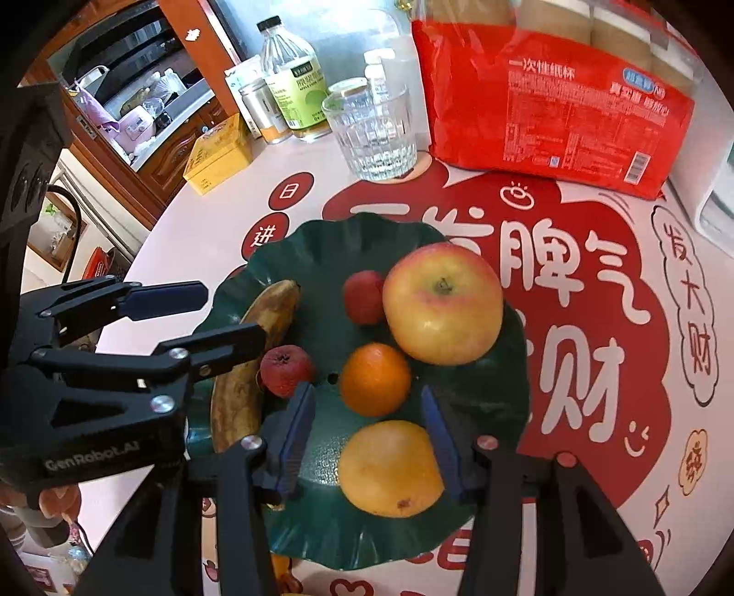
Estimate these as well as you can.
the apple at (443, 303) distance to camera: 12 cm.
real distance pixel (582, 288) to the orange at (389, 468): 19 cm.
viewer distance to the tangerine at (375, 379): 14 cm.
further back: pixel (329, 230) or pixel (563, 482): Pixel (329, 230).
